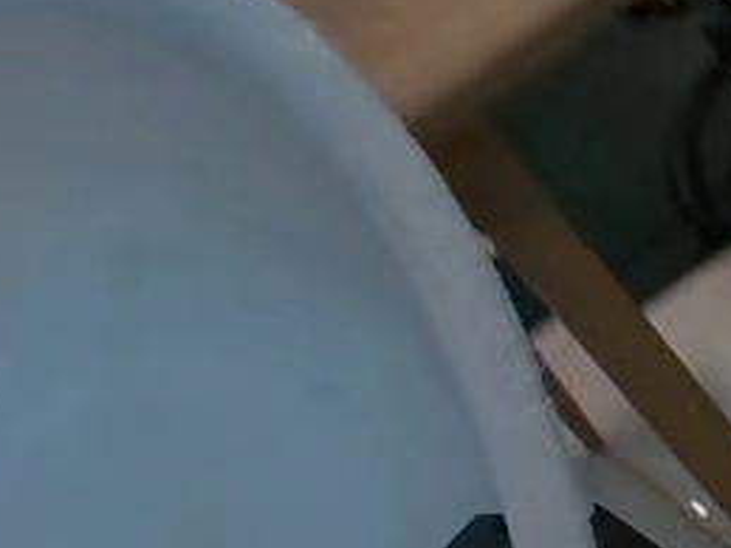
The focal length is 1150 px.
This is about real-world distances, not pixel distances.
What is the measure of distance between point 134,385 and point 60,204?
0.85 inches

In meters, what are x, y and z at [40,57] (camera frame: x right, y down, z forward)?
(-0.031, -0.021, 0.115)

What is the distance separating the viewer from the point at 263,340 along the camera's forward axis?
0.396ft

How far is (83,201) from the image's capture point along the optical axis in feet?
0.418

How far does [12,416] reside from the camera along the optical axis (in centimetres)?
14.0

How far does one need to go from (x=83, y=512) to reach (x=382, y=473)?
44 millimetres

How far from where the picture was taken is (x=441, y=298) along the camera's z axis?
0.076m

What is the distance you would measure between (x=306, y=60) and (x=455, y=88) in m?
0.572

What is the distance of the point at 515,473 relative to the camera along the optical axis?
7.2 centimetres

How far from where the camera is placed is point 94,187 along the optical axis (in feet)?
0.412

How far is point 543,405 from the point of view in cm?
7.4

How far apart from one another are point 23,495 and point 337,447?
0.047 m

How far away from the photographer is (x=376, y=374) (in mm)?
110

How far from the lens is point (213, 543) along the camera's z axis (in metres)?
0.128

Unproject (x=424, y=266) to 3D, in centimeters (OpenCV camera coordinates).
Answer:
(0.4, 0.0, 7.8)

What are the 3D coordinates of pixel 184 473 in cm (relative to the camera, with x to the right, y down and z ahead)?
(-2.0, 2.3, 12.9)

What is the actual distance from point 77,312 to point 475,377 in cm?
7.2

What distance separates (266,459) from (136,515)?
0.021 metres
